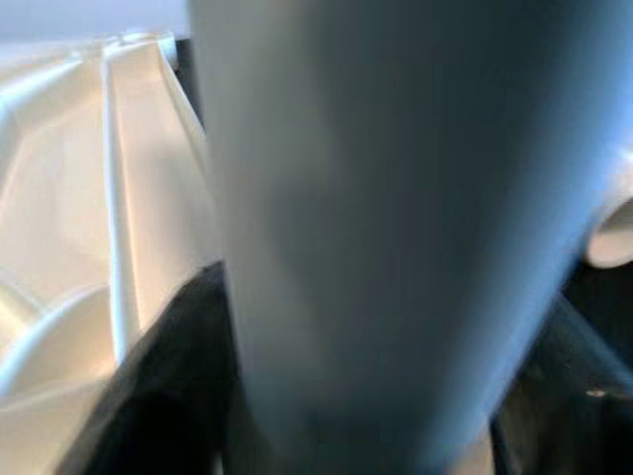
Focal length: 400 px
Find the depth of the spot at column 192, row 304. Measure in centimetres. Reply in plain English.
Answer:
Roughly 6.7 centimetres from the viewpoint.
i need the depth for the spot at column 273, row 399
Measure in centimetres. Reply in plain English.
Answer:
6.3 centimetres, roughly.
Judging from the image, how far is the spot at column 408, row 27 from the spot at column 192, row 304? Measure in centimetres. Reply in plain English.
Answer:
About 5.2 centimetres apart.
Please identify which of the spot at column 260, row 461 and the spot at column 408, row 27 is nearest the camera. Reply in plain English.
Answer:
It's the spot at column 408, row 27.
Using depth, how far is the spot at column 220, row 340 from the spot at column 260, row 461? Measure in centimetres. Reply in plain English.
Answer:
They're about 2.0 centimetres apart.
how far away is the spot at column 220, row 340 from the camera in this shot
Measure in centimetres. Reply in plain English.
Answer:
Maybe 6.3 centimetres.
